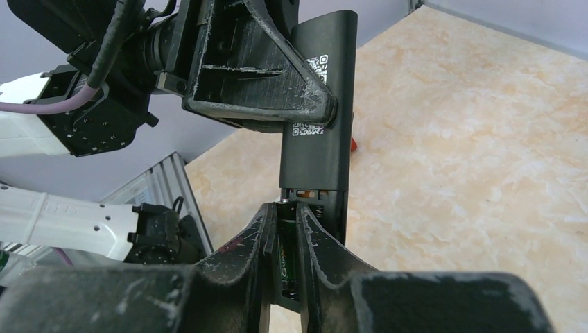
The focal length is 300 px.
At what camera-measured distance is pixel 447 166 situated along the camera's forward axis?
1.551 ft

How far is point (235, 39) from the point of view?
6.77 inches

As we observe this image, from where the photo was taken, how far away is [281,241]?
142mm

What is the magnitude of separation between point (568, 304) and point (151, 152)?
0.77m

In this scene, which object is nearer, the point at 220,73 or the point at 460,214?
the point at 220,73

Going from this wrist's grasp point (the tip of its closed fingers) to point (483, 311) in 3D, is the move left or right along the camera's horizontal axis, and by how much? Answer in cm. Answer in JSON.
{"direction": "right", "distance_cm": 2.4}

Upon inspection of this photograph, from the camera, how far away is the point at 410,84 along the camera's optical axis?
1.960 ft

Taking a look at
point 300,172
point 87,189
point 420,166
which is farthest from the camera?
point 87,189

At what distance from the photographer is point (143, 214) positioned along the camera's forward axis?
0.43m

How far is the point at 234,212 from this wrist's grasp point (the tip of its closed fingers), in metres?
0.44

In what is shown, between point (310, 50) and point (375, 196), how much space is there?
0.37m

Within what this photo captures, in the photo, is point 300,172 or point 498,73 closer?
point 300,172

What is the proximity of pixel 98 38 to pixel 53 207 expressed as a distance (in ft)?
0.88

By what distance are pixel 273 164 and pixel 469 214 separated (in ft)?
1.15

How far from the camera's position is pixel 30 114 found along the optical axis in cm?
23.5

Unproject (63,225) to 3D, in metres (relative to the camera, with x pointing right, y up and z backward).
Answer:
(-0.284, -0.070, -0.365)

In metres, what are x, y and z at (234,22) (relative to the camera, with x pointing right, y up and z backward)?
(-0.034, 0.084, -0.172)

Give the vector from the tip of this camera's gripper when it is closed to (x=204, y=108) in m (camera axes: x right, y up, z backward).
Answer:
(-0.045, 0.053, -0.014)

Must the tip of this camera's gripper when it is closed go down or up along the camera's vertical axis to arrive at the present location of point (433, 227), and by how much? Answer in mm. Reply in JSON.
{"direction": "down", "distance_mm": 64}

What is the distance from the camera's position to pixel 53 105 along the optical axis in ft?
0.74

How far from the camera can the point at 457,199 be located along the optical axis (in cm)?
43.7

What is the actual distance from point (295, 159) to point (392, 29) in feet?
2.29

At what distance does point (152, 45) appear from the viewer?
0.697 ft

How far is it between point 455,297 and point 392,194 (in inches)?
18.45

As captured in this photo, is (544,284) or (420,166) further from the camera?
(420,166)

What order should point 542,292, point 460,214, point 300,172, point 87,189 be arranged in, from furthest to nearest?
1. point 87,189
2. point 460,214
3. point 542,292
4. point 300,172

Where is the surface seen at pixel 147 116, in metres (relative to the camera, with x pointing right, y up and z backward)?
(-0.130, 0.046, -0.264)
